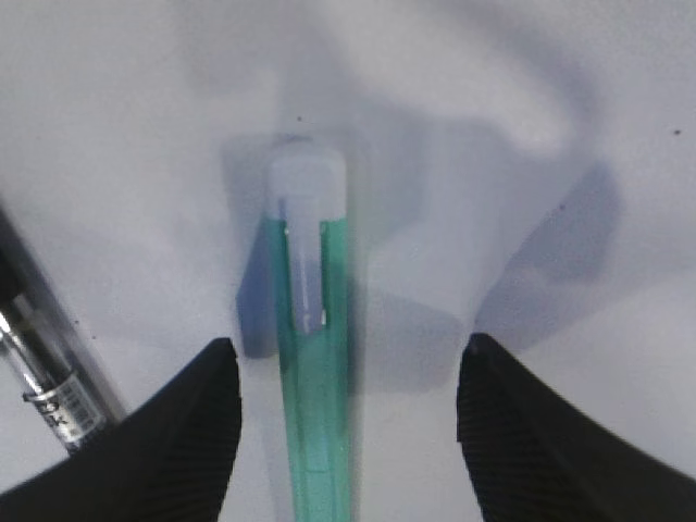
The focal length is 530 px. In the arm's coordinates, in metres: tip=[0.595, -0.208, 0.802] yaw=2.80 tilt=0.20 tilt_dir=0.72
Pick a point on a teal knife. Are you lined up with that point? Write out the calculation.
Teal knife: at (313, 393)
Where the gripper would land: (344, 352)
Offset right in the image ≈ -0.007 m
Offset up in the image ≈ -0.007 m
Image right, in the arm's axes = (cos(yaw), sin(yaw)) = (cos(2.80), sin(2.80)) = (-0.942, 0.335)
Image up, in the arm's axes = (-sin(yaw), cos(yaw)) = (-0.335, -0.942)
Move = offset right × image right + offset up × image up = -0.007 × (-0.942, 0.335) + (-0.007) × (-0.335, -0.942) = (0.009, 0.004) m
Goal = tip + move = (0.595, -0.208) + (0.009, 0.004) = (0.604, -0.204) m
Distance to move = √(0.009² + 0.004²) = 0.010 m
Lined up (within 0.02 m)? 0.010 < 0.02, so yes
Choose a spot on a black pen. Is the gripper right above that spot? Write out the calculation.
Black pen: at (44, 360)
Where the gripper would land: (344, 352)
Offset right in the image ≈ -0.070 m
Offset up in the image ≈ -0.004 m
Image right, in the arm's axes = (cos(yaw), sin(yaw)) = (cos(2.80), sin(2.80)) = (-0.942, 0.335)
Image up, in the arm's axes = (-sin(yaw), cos(yaw)) = (-0.335, -0.942)
Move = offset right × image right + offset up × image up = -0.070 × (-0.942, 0.335) + (-0.004) × (-0.335, -0.942) = (0.067, -0.020) m
Goal = tip + move = (0.595, -0.208) + (0.067, -0.020) = (0.662, -0.228) m
Distance to move = √(0.067² + (-0.020)²) = 0.070 m
Lined up (within 0.02 m)? 0.070 ≥ 0.02, so no
